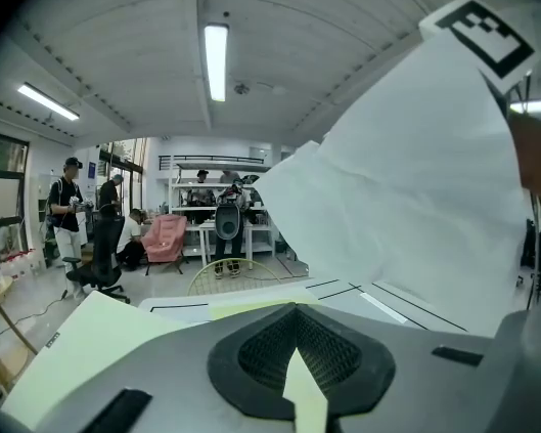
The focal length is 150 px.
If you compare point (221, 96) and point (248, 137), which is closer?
point (221, 96)

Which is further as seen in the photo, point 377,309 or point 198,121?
point 198,121

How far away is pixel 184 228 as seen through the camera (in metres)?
2.50

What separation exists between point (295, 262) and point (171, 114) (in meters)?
3.73

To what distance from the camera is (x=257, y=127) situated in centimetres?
332.2

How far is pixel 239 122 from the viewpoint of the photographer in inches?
121.79

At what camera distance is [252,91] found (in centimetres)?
208.7

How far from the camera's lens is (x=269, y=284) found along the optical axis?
1958mm

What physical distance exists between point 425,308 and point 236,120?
3.75 m

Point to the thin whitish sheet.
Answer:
(423,206)

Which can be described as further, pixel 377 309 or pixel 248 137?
pixel 248 137

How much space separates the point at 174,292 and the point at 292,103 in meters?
3.34

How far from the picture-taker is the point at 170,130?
290.4 cm

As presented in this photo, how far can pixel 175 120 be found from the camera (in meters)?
2.79

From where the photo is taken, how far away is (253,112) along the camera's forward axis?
2701mm

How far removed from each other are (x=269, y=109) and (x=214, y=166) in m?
1.48

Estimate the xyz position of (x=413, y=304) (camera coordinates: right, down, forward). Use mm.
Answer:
(414, 255, 290)

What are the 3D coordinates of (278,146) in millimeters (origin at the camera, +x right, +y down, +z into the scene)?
(165, -1649, 3509)
